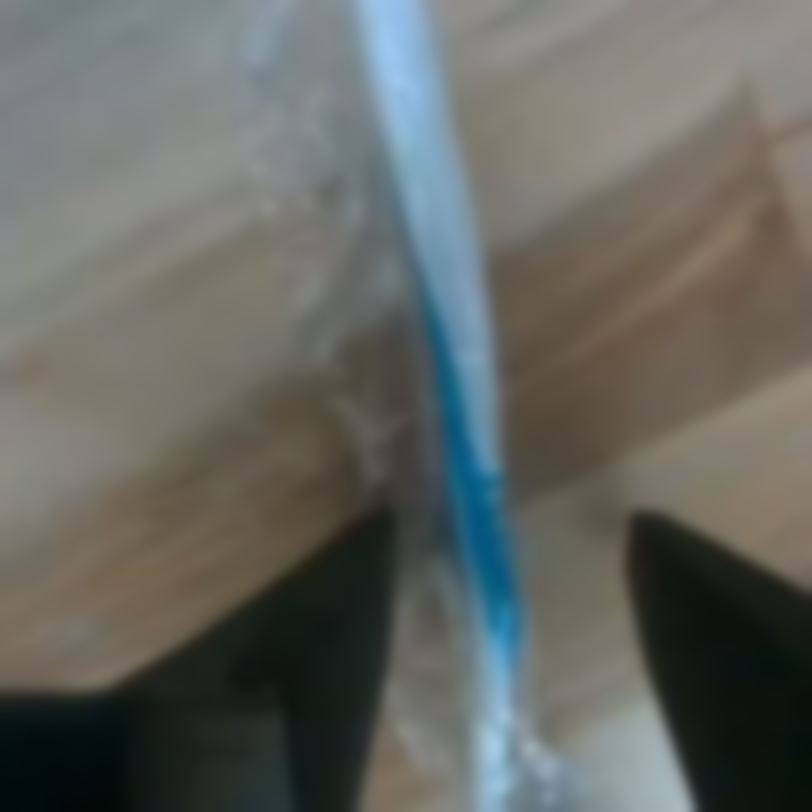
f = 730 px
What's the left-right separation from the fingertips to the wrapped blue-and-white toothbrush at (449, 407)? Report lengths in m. 0.011 to the left
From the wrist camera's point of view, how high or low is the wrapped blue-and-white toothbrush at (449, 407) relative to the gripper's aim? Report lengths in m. 0.020 up
